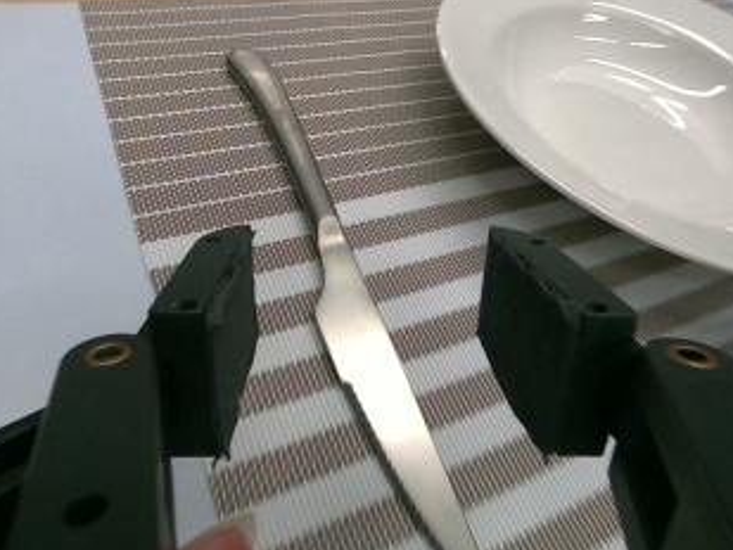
depth reading for point <285, 354>	158 mm
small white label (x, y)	not found
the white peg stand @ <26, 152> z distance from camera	not found
the white plate @ <653, 133>–point <653, 392> distance	232 mm
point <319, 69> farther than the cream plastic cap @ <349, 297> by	not in view
steel knife (x, y)	<345, 276>
